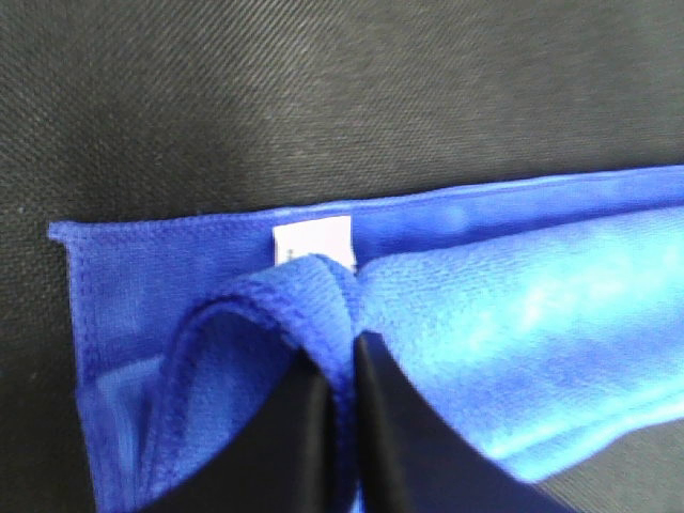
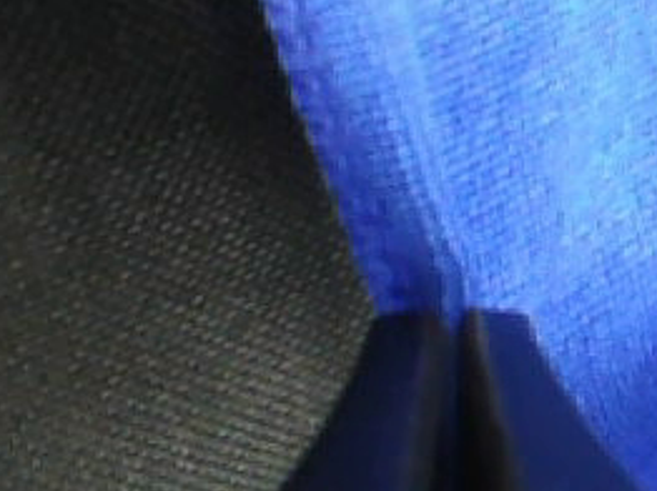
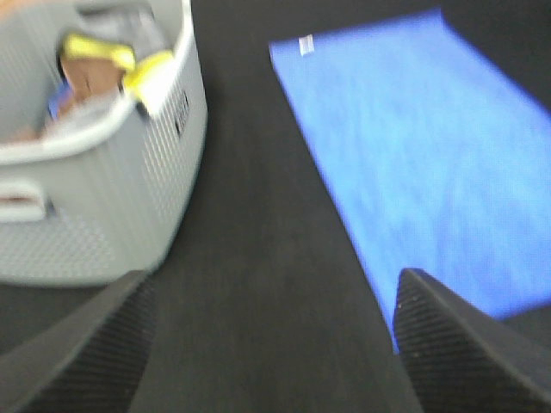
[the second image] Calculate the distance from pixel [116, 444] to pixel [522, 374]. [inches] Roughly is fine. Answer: 3 inches.
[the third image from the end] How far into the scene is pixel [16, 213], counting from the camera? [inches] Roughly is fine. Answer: 5 inches.
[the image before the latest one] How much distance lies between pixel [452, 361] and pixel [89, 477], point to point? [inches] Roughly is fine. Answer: 3 inches.
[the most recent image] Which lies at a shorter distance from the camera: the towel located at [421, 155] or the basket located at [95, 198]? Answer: The basket.
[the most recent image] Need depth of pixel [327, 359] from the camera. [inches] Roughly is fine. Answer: 15 inches.
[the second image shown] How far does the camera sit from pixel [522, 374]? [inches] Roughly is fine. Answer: 4 inches.
